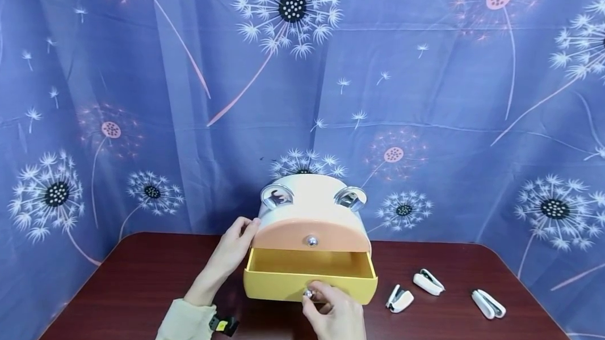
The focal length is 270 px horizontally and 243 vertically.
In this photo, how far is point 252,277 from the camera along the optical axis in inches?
17.79

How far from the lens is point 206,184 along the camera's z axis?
2.079 feet

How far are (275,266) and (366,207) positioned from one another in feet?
0.932

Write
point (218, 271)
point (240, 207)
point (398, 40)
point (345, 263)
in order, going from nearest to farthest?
point (218, 271) → point (398, 40) → point (345, 263) → point (240, 207)

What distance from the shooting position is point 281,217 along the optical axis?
609 mm

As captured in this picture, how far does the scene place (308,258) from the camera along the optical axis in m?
0.560

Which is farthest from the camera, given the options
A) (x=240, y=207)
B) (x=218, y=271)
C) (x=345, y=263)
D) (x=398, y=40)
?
(x=240, y=207)

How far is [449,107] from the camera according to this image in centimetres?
55.0

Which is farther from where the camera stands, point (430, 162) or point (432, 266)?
point (432, 266)

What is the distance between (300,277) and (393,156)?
1.145ft

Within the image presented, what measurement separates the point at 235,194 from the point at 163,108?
26.8 cm

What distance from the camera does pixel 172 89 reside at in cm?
50.0

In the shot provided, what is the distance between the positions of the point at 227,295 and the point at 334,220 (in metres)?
0.287

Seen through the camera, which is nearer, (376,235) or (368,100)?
(368,100)

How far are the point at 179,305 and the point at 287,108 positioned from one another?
1.346 feet

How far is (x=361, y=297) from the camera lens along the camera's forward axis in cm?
47.8

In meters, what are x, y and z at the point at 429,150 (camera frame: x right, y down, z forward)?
(0.281, -0.048, 0.598)

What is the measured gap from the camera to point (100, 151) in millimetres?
587

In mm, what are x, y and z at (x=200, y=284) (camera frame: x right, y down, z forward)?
(-160, 200, 427)

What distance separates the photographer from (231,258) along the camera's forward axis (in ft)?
1.488

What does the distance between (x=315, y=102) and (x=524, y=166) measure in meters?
0.523

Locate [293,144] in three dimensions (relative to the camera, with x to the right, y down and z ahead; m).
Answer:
(-0.020, -0.063, 0.586)

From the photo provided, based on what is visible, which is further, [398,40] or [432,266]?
[432,266]
